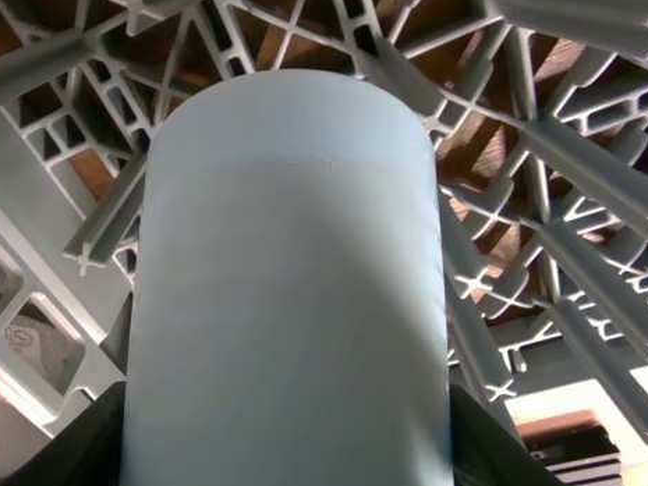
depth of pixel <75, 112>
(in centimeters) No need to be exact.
Close to 18 centimeters.
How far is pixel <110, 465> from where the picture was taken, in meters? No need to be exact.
Roughly 0.08 meters.
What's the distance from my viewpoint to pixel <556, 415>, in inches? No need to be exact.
Estimated at 13 inches.
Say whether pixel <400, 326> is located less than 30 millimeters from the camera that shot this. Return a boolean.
False
